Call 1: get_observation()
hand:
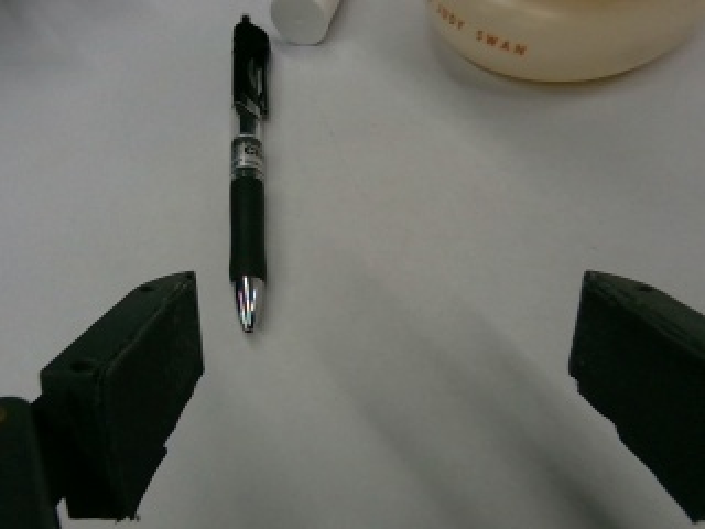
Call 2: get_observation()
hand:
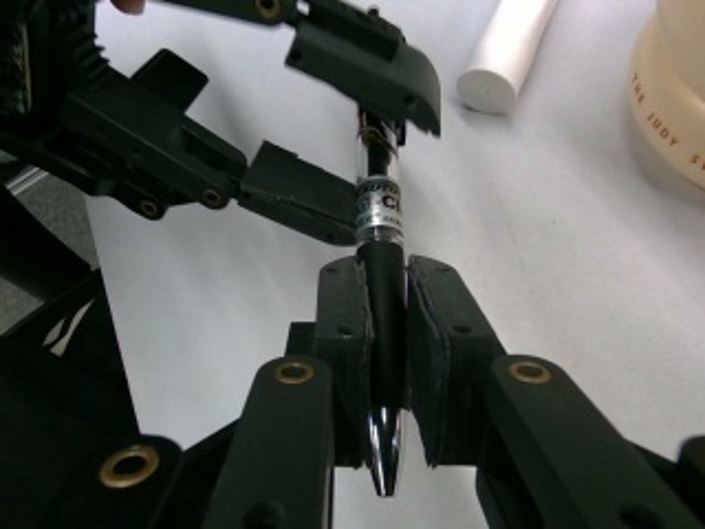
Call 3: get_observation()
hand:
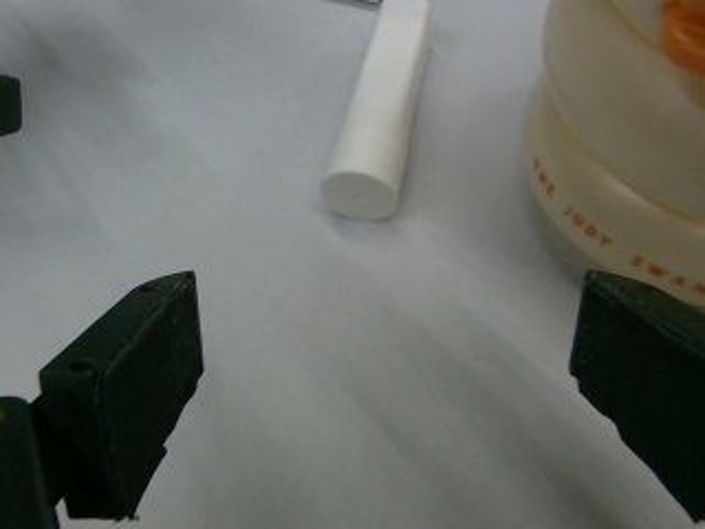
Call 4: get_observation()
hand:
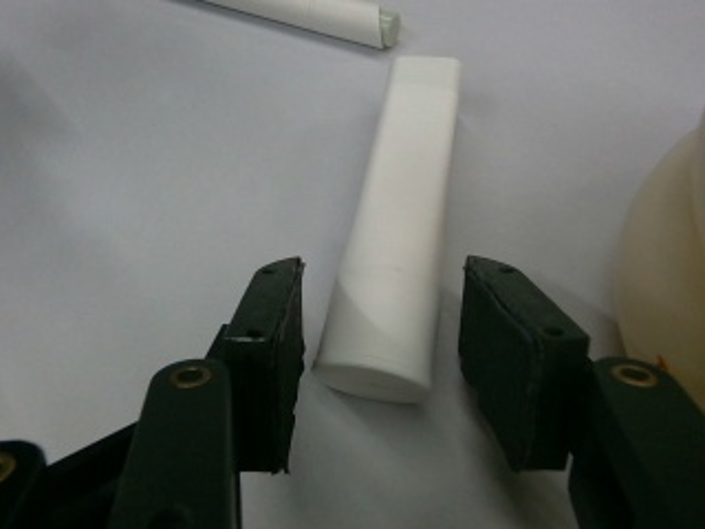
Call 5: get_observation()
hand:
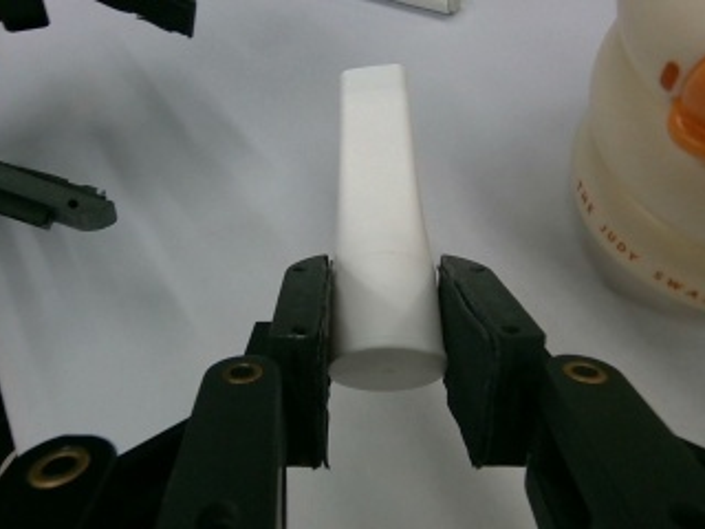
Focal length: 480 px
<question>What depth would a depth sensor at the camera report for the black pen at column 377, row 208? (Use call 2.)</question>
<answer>9.7 cm or so.</answer>
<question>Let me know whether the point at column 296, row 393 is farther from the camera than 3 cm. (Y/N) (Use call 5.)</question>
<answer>Y</answer>
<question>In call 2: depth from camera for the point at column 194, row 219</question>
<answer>It's roughly 22.3 cm from the lens.</answer>
